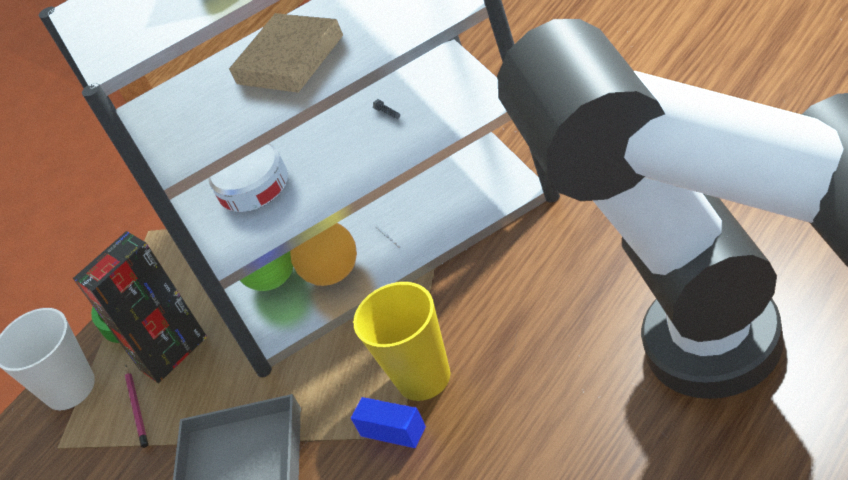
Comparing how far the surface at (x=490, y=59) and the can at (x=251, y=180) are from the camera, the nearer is the can at (x=251, y=180).
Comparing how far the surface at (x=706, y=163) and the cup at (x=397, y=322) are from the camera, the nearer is the surface at (x=706, y=163).
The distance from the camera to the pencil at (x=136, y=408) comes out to 5 feet.
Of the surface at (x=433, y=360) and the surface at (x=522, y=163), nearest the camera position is the surface at (x=433, y=360).
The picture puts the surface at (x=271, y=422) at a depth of 4 feet.
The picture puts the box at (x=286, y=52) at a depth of 4 feet.
